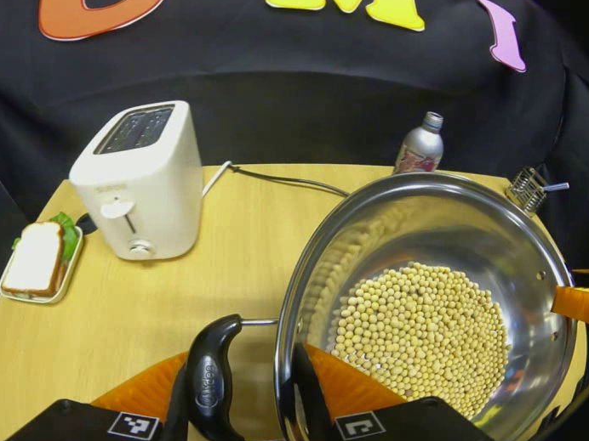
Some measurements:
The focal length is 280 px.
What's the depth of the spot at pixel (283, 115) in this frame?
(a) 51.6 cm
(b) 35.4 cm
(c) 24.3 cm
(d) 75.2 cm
(a)
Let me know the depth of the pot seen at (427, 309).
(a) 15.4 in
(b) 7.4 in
(b)
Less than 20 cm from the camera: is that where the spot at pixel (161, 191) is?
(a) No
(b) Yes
(a)
